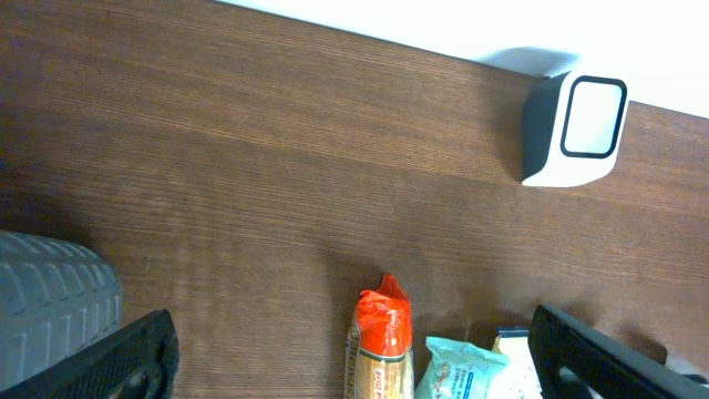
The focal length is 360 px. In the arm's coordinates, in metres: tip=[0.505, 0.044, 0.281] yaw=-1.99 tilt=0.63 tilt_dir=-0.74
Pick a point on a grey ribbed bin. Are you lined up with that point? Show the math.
Grey ribbed bin: at (60, 284)
Spot straight below the gripper: (292, 269)
Gap right in the picture ≈ -0.156 m
Gap up in the picture ≈ -0.004 m
Picture right, in the arm's axes = (cos(yaw), sin(yaw)) = (cos(-1.99), sin(-1.99)) = (-0.407, -0.913)
Picture up, in the arm's axes = (-sin(yaw), cos(yaw)) = (0.913, -0.407)
Move = gap right * picture right + gap up * picture up = -0.156 * (-0.407, -0.913) + (-0.004) * (0.913, -0.407) = (0.060, 0.144) m
Target = tip + move = (0.505, 0.044) + (0.060, 0.144) = (0.565, 0.188) m
Distance to move = sqrt(0.060^2 + 0.144^2) = 0.156 m
Lined up (within 0.02 m)? 0.156 >= 0.02, so no
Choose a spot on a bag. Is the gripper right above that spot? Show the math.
Bag: at (380, 336)
Spot straight below the gripper: (292, 269)
Gap right in the picture ≈ 0.079 m
Gap up in the picture ≈ -0.059 m
Picture right, in the arm's axes = (cos(yaw), sin(yaw)) = (cos(-1.99), sin(-1.99)) = (-0.407, -0.913)
Picture up, in the arm's axes = (-sin(yaw), cos(yaw)) = (0.913, -0.407)
Move = gap right * picture right + gap up * picture up = 0.079 * (-0.407, -0.913) + (-0.059) * (0.913, -0.407) = (-0.086, -0.048) m
Target = tip + move = (0.505, 0.044) + (-0.086, -0.048) = (0.419, -0.004) m
Distance to move = sqrt((-0.086)^2 + (-0.048)^2) = 0.098 m
Lined up (within 0.02 m)? 0.098 >= 0.02, so no
